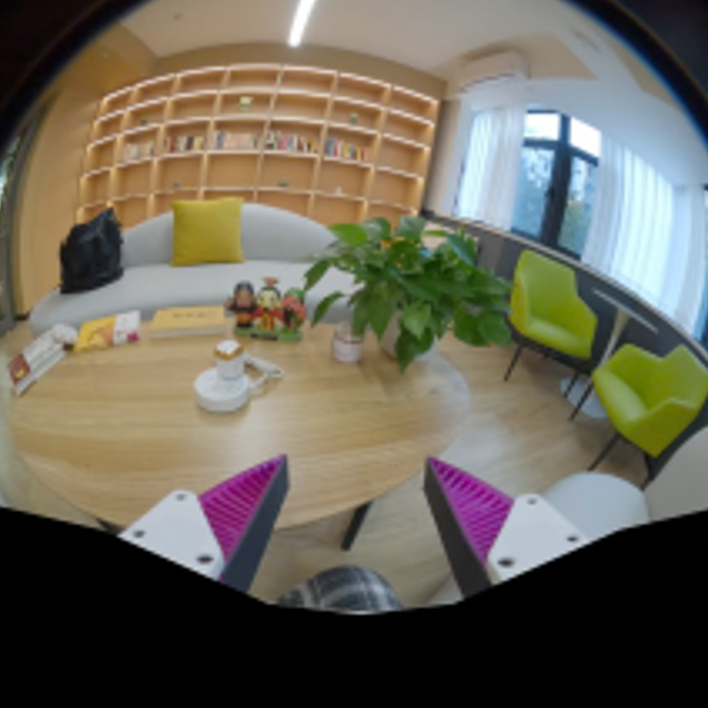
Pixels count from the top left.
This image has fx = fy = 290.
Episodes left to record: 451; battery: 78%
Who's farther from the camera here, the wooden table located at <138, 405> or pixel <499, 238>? pixel <499, 238>
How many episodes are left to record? 451 episodes
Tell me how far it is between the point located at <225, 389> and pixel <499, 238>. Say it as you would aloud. two hundred thirty-six centimetres
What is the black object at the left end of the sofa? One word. Bag
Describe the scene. A lounge area has a round wooden table holding books, colorful figurines, a leafy green plant and a white device with a cord. Behind it are a light grey sofa with a yellow cushion and a black bag, and a large lit bookshelf. Two green chairs stand by the windows on the right, and two gripper fingers with purple ridged pads reach in from the bottom.
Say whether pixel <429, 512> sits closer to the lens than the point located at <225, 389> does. no
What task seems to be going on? Unclear; the gripper is open and empty near the table
